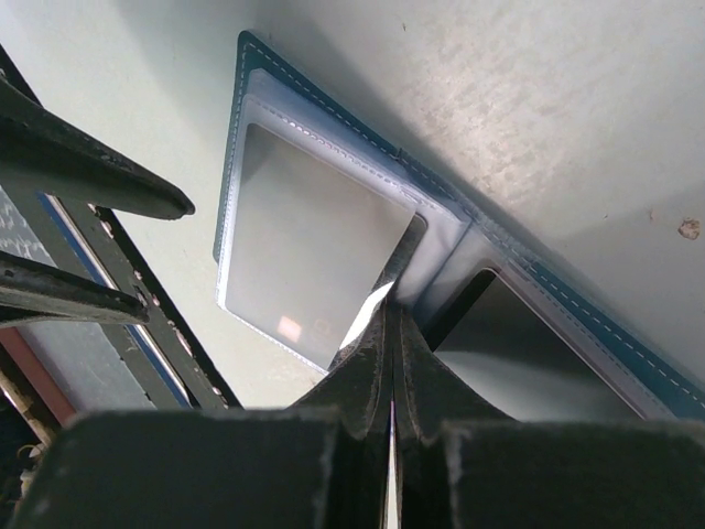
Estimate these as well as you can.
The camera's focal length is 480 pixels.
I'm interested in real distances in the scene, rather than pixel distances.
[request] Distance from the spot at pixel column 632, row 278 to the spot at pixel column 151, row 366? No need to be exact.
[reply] 32 cm
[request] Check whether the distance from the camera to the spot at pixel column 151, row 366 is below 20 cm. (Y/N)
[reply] N
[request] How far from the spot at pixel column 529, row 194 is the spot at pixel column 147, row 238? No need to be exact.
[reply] 21 cm
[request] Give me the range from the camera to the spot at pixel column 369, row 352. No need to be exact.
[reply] 11 cm
